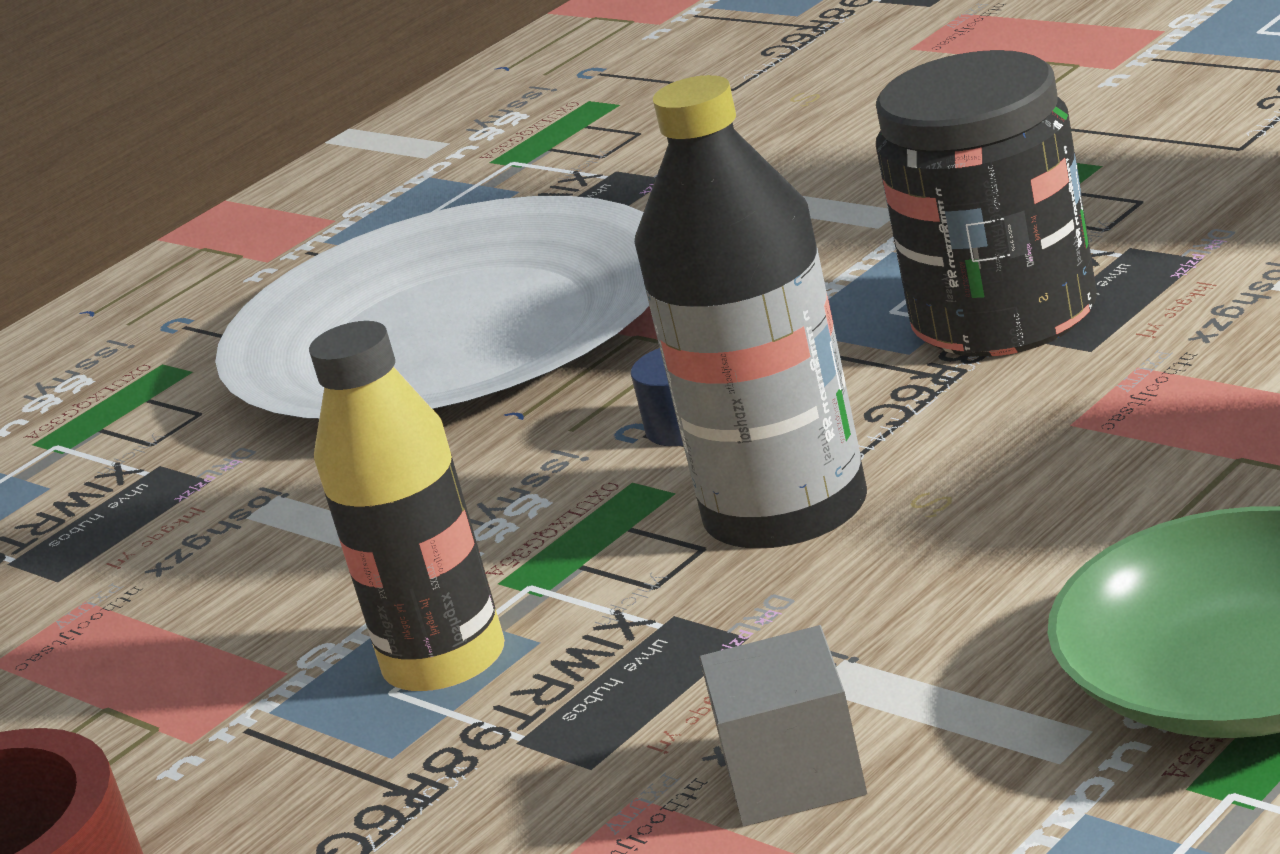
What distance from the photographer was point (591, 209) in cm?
140.4

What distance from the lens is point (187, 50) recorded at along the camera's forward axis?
12.850ft

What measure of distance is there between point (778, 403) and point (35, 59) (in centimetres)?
315.2

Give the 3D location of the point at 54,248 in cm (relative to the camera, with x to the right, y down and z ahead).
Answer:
(-71.4, -21.8, 334.9)

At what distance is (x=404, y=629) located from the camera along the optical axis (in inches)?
41.60

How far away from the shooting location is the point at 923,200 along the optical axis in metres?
1.177

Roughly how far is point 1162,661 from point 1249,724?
0.080m

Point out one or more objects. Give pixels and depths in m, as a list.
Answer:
- block (783, 725): 0.931 m
- bottle (400, 516): 1.033 m

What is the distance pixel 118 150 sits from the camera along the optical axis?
3609 millimetres

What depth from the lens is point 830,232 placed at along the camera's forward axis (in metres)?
1.360

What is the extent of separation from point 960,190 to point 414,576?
29.7 cm

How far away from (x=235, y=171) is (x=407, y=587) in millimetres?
2464

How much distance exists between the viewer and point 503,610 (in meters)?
1.110

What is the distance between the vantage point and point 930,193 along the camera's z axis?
1172mm

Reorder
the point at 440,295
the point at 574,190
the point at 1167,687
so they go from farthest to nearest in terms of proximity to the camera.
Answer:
the point at 574,190 > the point at 440,295 > the point at 1167,687

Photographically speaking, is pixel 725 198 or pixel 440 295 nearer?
pixel 725 198

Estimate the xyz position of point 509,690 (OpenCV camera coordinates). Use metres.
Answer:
(-0.050, 0.101, 1.057)
